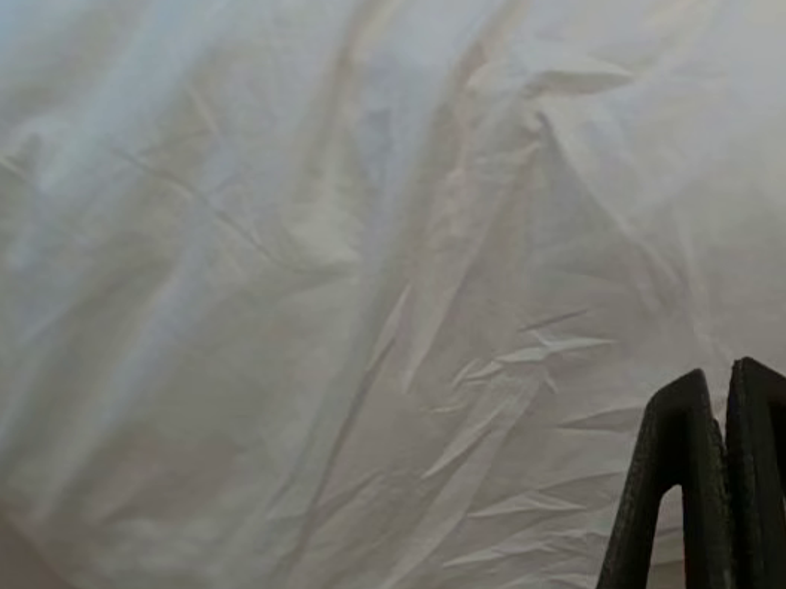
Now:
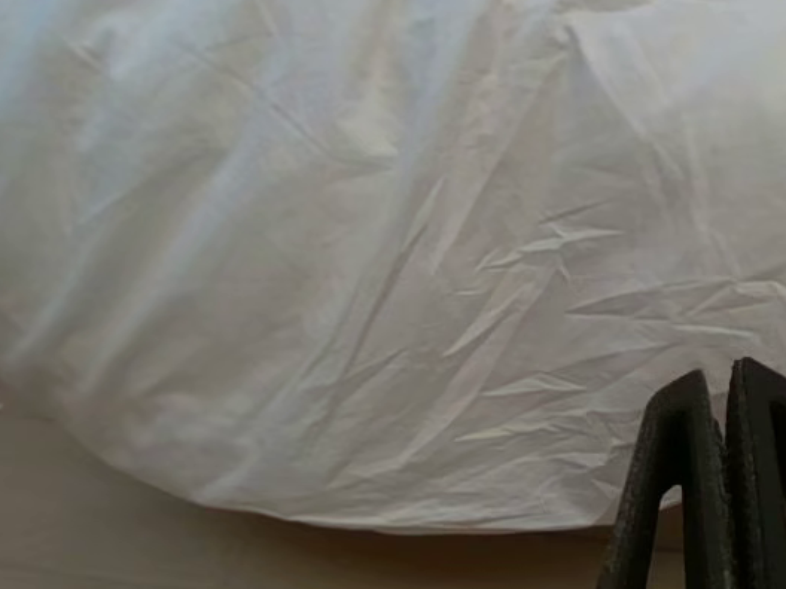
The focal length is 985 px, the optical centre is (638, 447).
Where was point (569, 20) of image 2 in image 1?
[541, 105]
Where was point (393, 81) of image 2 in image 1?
[349, 180]
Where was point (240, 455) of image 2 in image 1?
[210, 586]
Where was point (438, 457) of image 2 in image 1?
[424, 584]
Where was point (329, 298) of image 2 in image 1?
[292, 420]
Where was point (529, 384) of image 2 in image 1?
[519, 503]
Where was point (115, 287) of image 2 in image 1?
[61, 413]
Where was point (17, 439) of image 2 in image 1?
out of view
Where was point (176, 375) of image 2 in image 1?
[135, 502]
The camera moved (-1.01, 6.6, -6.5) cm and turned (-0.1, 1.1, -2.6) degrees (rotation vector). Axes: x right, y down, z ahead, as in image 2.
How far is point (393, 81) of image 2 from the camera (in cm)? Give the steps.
Same point in image 1: (349, 180)
Lens distortion: small
Corrected for the turn = (349, 180) rotated by (0.1, -1.1, 2.6) degrees = (341, 163)
Shift in y = 163 − 81 = 82 px
Pixels from centre = 163 − 447 = -284 px
Depth = (focal length × move down − pixels from centre × move ahead) / shift = (985 × 6.6 − (-284) × (-6.5)) / 82 = (6501 − 1846) / 82 = 4655 / 82 = 56.8 cm
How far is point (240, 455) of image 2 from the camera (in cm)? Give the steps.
Same point in image 1: (210, 586)
Lens distortion: small
Corrected for the turn = (210, 586) rotated by (0.1, -1.1, 2.6) degrees = (182, 565)
Shift in y = 565 − 455 = 110 px
Pixels from centre = 565 − 447 = 118 px
Depth = (focal length × move down − pixels from centre × move ahead) / shift = (985 × 6.6 − 118 × (-6.5)) / 110 = (6501 − (-767)) / 110 = 7268 / 110 = 66.1 cm
